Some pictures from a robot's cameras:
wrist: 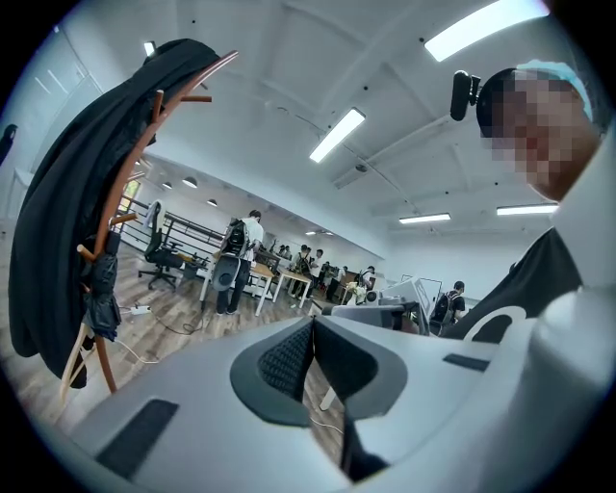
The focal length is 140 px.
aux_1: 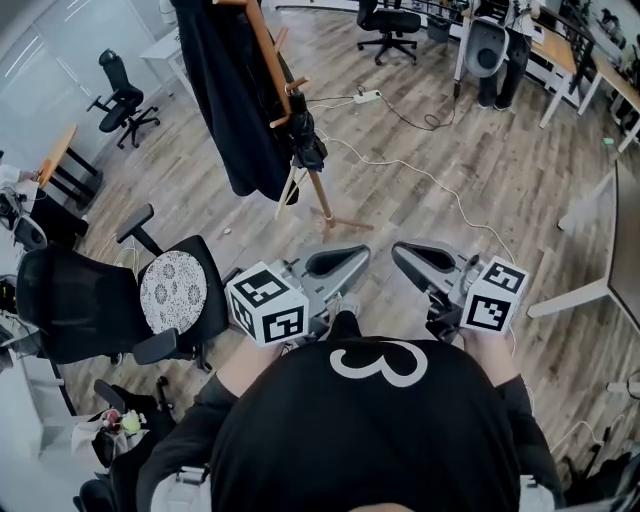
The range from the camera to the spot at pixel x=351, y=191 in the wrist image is 3.87 m.
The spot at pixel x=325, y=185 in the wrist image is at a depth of 3.76 m.
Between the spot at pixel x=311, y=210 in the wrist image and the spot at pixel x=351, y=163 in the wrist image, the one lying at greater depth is the spot at pixel x=311, y=210 in the wrist image.
